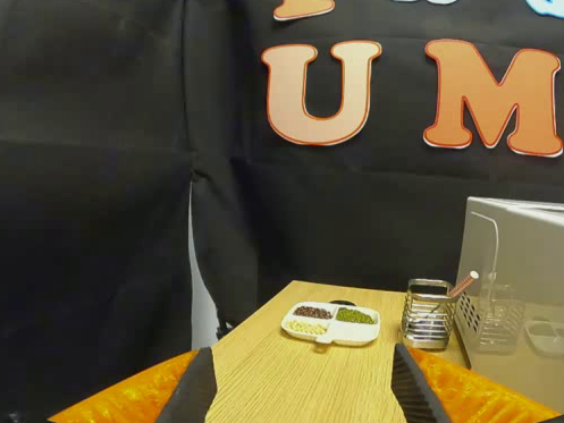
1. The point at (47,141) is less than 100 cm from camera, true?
yes
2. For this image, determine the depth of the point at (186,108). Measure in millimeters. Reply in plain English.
The range from the camera to the point at (186,108) is 1009 mm.
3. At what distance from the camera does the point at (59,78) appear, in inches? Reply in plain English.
Measured from the camera, the point at (59,78) is 22.8 in away.
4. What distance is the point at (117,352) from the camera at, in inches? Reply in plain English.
The point at (117,352) has a depth from the camera of 29.7 in.
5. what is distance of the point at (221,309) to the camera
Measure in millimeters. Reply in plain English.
From where the picture was taken, the point at (221,309) is about 1111 mm away.
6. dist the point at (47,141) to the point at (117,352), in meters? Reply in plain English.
As the crow flies, the point at (47,141) to the point at (117,352) is 0.564 m.
